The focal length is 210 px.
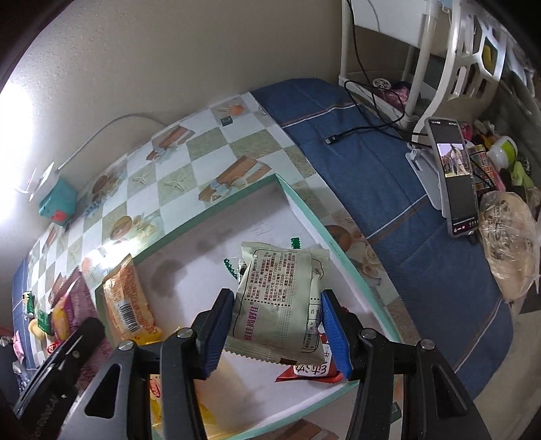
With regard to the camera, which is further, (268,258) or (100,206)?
(100,206)

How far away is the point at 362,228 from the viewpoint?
228 mm

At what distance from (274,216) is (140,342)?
0.704 ft

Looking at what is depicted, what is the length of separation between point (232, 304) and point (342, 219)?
0.17 meters

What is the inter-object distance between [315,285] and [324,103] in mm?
365

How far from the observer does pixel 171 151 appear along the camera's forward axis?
0.32m

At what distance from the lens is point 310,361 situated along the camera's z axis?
97mm

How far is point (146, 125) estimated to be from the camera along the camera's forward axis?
0.33 meters

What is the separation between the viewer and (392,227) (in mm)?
224

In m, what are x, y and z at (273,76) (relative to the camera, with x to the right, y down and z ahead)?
(-0.002, -0.365, 0.364)

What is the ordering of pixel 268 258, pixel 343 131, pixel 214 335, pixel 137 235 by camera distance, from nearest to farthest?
1. pixel 214 335
2. pixel 268 258
3. pixel 137 235
4. pixel 343 131

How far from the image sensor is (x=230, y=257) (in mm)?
228

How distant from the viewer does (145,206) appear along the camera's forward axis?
275 mm

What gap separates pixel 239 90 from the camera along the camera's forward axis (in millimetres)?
365

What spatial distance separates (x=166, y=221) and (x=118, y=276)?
0.10 metres

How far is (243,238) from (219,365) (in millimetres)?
144

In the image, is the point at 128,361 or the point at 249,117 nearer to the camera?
the point at 128,361

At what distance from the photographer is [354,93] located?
0.36 m

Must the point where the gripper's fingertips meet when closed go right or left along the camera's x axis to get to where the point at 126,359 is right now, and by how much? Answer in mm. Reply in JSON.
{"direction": "left", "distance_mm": 56}

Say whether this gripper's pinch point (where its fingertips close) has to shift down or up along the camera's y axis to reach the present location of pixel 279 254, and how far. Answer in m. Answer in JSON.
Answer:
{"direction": "up", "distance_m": 0.026}

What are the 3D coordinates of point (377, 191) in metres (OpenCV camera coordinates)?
(0.136, -0.063, 0.246)

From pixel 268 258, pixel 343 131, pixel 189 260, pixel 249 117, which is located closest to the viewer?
pixel 268 258

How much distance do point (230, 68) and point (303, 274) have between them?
0.43 m

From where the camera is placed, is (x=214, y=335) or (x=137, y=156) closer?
(x=214, y=335)

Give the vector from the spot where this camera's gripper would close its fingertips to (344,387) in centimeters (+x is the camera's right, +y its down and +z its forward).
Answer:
(6.3, 9.9, 1.7)

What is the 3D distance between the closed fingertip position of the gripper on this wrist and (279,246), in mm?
103

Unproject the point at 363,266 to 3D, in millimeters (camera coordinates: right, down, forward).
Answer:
(97, 31, 210)
